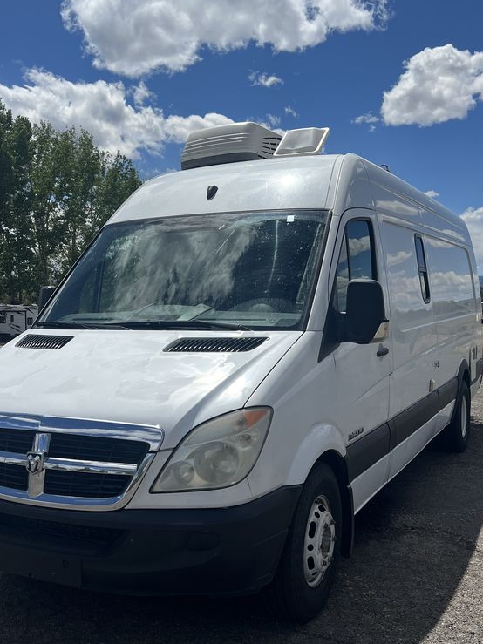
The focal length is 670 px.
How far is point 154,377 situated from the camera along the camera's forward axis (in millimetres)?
3198

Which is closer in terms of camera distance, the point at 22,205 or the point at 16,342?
the point at 16,342

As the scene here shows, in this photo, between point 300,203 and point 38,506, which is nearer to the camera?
point 38,506

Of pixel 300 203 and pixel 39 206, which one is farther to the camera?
pixel 39 206

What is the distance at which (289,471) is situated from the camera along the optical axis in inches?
123

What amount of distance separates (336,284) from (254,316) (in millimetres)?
526

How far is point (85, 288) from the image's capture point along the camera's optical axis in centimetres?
441

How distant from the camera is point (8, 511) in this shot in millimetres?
3100

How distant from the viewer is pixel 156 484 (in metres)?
2.87

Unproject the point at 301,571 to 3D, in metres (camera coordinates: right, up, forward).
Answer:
(0.29, -1.22, 3.27)

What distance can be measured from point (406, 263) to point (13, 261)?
151 ft

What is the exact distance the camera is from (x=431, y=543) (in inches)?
183

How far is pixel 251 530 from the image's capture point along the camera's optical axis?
9.50 feet

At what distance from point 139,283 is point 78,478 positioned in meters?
1.54

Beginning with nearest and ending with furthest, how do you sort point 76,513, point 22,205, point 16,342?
point 76,513, point 16,342, point 22,205

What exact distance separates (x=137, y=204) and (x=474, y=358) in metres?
5.36

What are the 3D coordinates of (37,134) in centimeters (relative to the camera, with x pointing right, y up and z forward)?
(-1577, 1447, 5112)

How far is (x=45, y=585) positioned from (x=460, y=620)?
233 cm

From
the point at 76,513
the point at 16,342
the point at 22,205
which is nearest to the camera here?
the point at 76,513

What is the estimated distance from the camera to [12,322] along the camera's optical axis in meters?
37.1

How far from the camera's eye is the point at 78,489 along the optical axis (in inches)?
117

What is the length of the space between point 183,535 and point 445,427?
476 cm

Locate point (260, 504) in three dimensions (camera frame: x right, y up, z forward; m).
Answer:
(0.08, -0.80, 2.94)
